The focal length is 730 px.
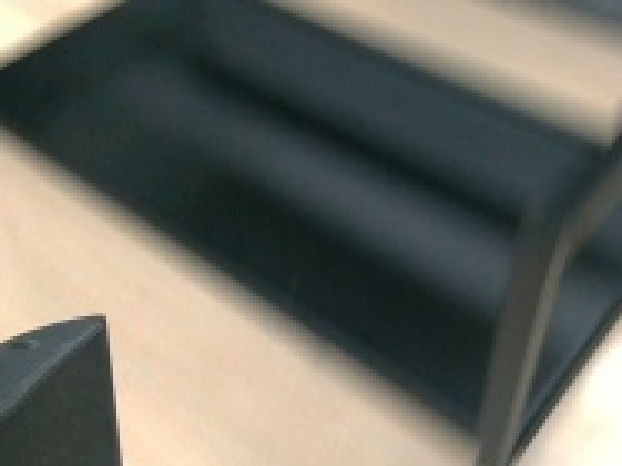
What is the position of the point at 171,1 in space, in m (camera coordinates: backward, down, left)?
(-0.501, -0.151, 0.090)

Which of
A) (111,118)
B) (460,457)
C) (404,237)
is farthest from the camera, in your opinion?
(111,118)

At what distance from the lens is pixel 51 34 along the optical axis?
1.595 feet

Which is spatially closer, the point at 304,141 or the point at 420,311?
the point at 420,311

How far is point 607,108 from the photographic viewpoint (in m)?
0.393

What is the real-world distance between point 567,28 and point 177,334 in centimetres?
30.6

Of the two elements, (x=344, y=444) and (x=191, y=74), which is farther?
(x=191, y=74)

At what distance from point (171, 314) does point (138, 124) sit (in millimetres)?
133

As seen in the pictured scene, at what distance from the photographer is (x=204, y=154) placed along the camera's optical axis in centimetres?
39.1

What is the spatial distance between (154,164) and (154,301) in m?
0.088

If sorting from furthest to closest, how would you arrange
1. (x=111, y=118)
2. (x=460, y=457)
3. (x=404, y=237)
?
1. (x=111, y=118)
2. (x=404, y=237)
3. (x=460, y=457)

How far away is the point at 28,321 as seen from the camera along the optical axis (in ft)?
1.093

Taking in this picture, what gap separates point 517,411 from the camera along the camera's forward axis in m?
0.229

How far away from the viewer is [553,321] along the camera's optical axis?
0.288m

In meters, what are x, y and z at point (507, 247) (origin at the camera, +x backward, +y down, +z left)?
(-0.323, 0.007, -0.090)

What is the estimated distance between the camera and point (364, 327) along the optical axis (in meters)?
0.304

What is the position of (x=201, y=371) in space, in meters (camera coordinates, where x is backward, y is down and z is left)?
(-0.303, 0.058, 0.045)

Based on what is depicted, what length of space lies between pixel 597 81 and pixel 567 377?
207 mm

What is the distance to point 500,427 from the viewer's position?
231mm

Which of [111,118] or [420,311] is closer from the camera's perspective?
[420,311]

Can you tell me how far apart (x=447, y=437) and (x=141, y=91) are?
273 mm

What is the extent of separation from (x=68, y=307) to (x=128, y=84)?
0.158m

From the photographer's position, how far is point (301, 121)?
40.2cm
